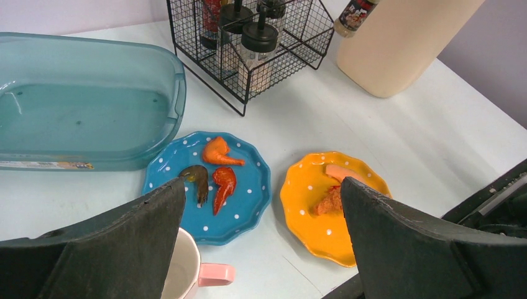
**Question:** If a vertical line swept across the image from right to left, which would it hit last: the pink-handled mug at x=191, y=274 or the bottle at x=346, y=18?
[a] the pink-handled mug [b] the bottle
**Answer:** [a]

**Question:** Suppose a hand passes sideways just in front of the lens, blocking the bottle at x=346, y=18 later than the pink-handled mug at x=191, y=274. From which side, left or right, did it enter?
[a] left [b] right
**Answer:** [a]

